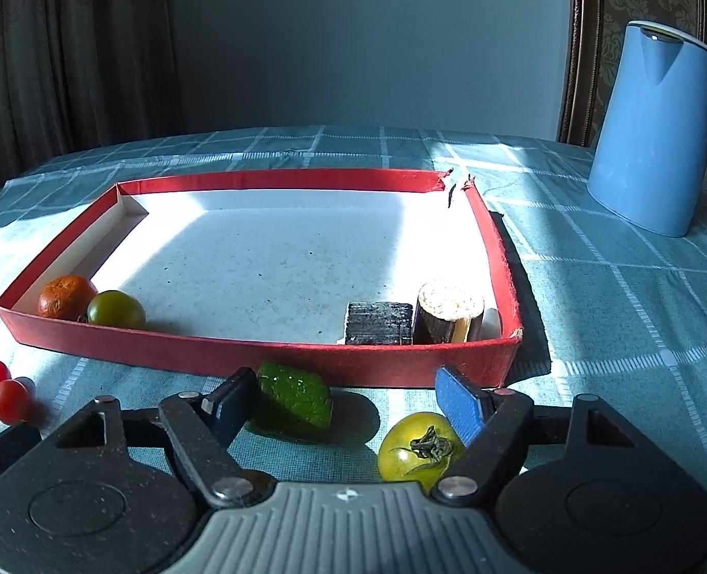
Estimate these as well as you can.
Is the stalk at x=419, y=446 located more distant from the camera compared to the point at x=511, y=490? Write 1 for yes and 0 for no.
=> 1
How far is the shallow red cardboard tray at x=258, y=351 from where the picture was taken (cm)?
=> 16.2
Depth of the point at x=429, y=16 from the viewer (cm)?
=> 83.0
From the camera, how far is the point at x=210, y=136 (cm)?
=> 56.0
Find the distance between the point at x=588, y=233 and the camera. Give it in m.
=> 0.314
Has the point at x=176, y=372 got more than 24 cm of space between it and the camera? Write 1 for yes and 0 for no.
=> 0
